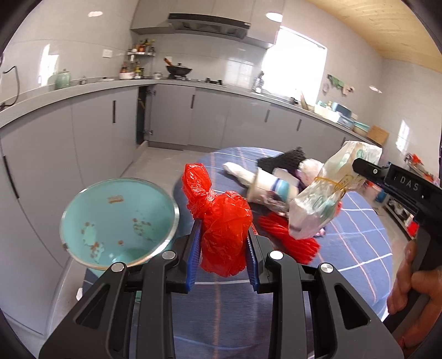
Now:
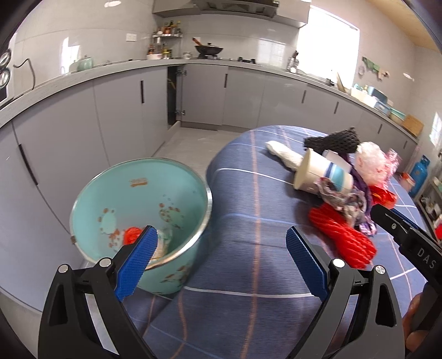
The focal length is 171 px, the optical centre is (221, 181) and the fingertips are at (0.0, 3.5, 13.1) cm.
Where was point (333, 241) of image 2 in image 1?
[280, 240]
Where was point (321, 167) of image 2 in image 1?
[268, 183]
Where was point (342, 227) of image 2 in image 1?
[286, 229]
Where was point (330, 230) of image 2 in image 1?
[276, 232]
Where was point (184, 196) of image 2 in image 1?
[155, 211]
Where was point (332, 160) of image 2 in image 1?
[280, 176]
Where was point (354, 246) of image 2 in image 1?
[297, 243]
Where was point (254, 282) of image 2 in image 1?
[215, 272]
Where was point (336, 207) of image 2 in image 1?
[279, 213]
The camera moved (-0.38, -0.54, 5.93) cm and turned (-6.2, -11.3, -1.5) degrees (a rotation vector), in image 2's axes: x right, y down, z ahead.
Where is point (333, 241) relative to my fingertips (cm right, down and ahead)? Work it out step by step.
Same point in image 1: (280, 240)
Lens distortion: too large to triangulate
Estimated depth ≈ 17.7 cm
Right of the camera ≈ 14.7 cm
Down from the camera ≈ 7.8 cm
From the fingertips = (right, down, depth) − fingertips = (14.7, 7.8, 17.7) − (0.0, 3.5, 13.1) = (14.7, 4.3, 4.6) cm
Between the fingers? no
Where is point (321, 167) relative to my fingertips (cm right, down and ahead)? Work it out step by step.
Same point in image 1: (268, 183)
Lens distortion: too large to triangulate
Estimated depth ≈ 22.2 cm
Right of the camera ≈ 15.0 cm
Down from the camera ≈ -2.1 cm
From the fingertips = (right, down, depth) − fingertips = (15.0, -2.1, 22.2) − (0.0, 3.5, 13.1) = (15.0, -5.6, 9.1) cm
Between the fingers? no
